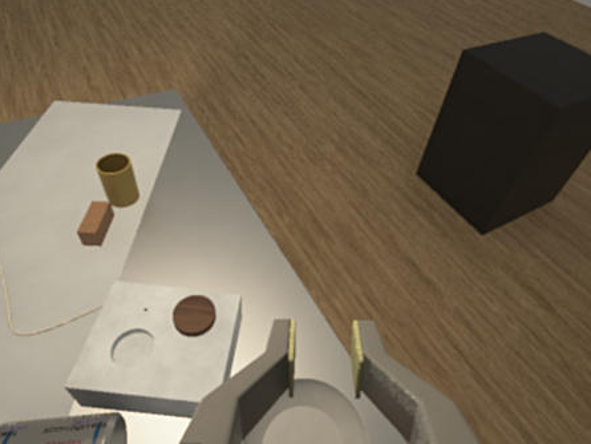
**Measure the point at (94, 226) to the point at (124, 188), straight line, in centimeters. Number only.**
7.6

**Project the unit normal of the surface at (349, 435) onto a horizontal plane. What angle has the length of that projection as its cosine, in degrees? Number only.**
40

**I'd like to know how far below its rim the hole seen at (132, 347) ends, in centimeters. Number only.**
1.0

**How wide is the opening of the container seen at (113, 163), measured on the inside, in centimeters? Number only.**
4.5

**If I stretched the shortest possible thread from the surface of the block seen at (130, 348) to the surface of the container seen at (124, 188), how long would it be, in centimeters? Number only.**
18.1

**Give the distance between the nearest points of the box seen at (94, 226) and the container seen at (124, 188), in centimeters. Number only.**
1.7

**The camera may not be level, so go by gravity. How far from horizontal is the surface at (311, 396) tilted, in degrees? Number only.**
51

